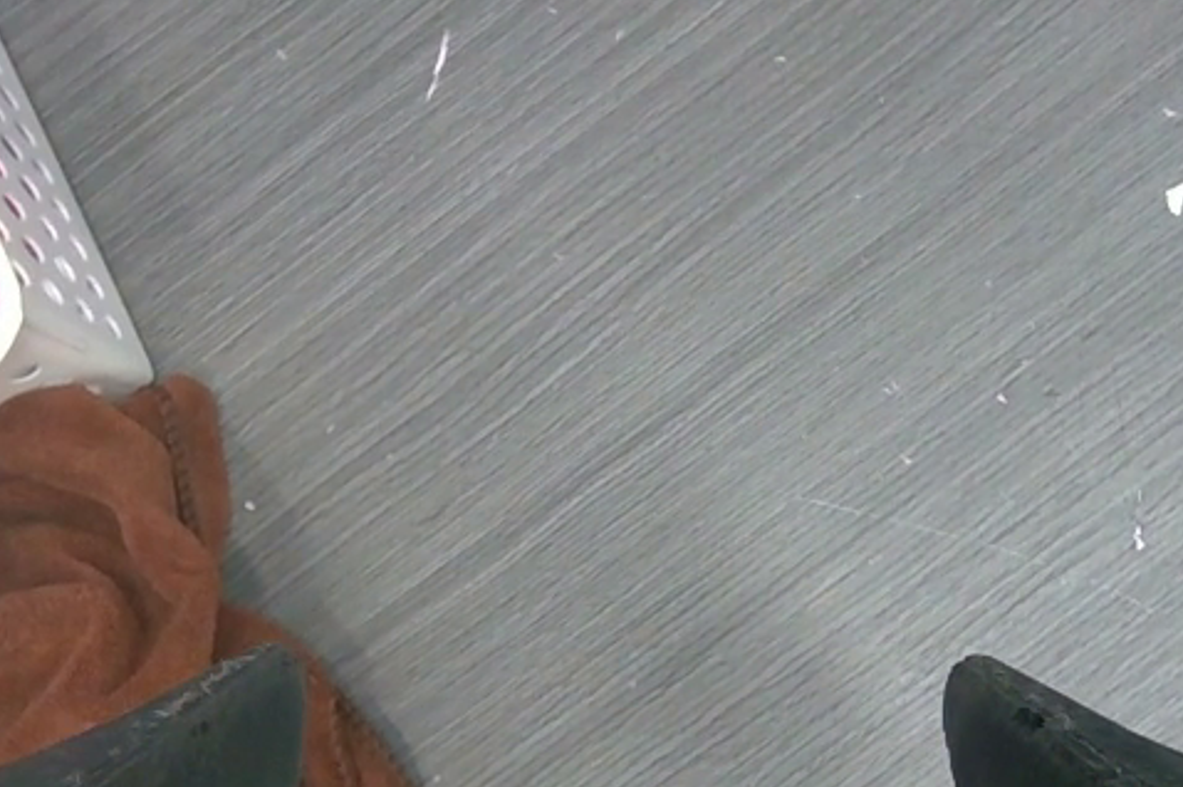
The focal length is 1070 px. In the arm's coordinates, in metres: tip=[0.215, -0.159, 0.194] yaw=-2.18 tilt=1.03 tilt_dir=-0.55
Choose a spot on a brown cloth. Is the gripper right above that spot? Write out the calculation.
Brown cloth: at (8, 605)
Spot straight below the gripper: (693, 682)
Offset right in the picture ≈ -0.175 m
Offset up in the picture ≈ 0.020 m
Picture right, in the arm's axes = (cos(yaw), sin(yaw)) = (cos(-2.18), sin(-2.18)) = (-0.572, -0.820)
Picture up, in the arm's axes = (-sin(yaw), cos(yaw)) = (0.820, -0.572)
Move = offset right × picture right + offset up × picture up = -0.175 × (-0.572, -0.820) + 0.020 × (0.820, -0.572) = (0.116, 0.132) m
Target = tip + move = (0.215, -0.159) + (0.116, 0.132) = (0.331, -0.027) m
Distance to move = √(0.116² + 0.132²) = 0.176 m
Lined up (within 0.02 m)? 0.176 ≥ 0.02, so no
